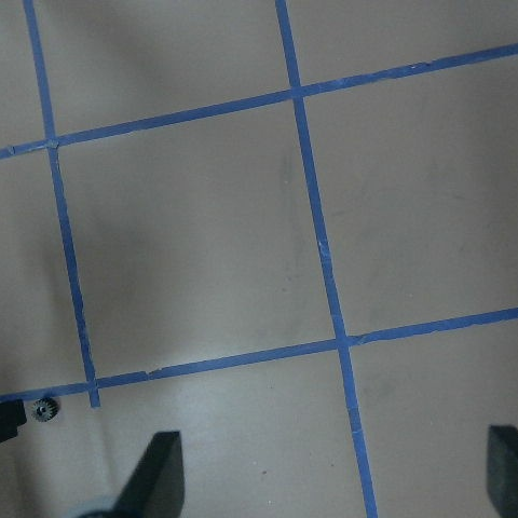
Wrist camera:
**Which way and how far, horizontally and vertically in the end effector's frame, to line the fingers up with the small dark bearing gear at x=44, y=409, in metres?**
0.256 metres to the left, then 0.124 metres down

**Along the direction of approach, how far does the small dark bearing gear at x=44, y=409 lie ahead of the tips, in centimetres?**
31.4 centimetres

